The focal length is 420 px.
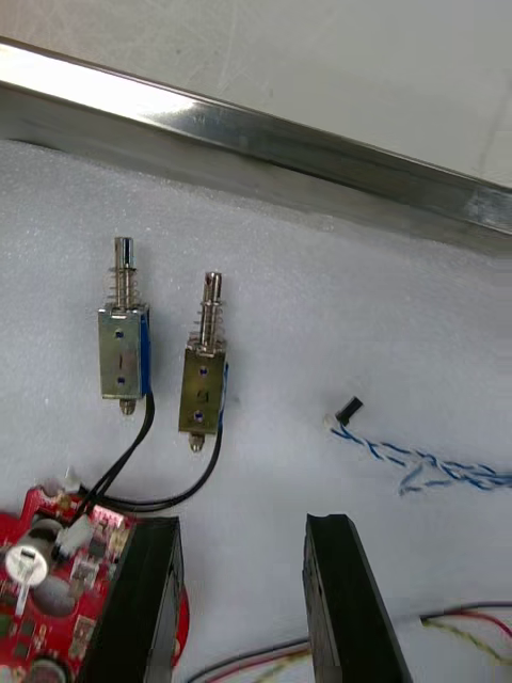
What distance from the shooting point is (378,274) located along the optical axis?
14.8 cm

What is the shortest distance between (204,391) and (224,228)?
2.16 inches

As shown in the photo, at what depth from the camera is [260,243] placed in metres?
0.143

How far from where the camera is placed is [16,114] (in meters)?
0.118

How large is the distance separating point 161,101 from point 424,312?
4.35 inches

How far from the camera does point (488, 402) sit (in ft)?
0.526

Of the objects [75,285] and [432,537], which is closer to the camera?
[75,285]

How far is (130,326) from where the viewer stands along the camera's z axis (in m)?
0.133

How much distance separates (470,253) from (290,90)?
3.34 inches

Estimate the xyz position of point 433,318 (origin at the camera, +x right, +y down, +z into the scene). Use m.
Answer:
(0.069, -0.005, 0.153)

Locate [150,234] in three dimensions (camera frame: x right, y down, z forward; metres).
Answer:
(-0.032, -0.032, 0.141)

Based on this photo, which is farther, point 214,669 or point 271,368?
point 214,669

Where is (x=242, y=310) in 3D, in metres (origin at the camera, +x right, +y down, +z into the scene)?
(-0.001, -0.007, 0.148)

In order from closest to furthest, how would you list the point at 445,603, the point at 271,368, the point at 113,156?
1. the point at 113,156
2. the point at 271,368
3. the point at 445,603

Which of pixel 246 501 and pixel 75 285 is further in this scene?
pixel 246 501

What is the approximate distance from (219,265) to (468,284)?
0.297 feet

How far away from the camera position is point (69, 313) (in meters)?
0.145

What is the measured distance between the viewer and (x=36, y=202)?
137mm

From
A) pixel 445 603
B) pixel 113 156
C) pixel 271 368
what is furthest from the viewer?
pixel 445 603

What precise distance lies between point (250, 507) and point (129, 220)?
0.116 metres

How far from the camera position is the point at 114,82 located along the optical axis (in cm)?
10.7

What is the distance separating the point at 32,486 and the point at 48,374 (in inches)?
1.80

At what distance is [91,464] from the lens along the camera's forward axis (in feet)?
0.515
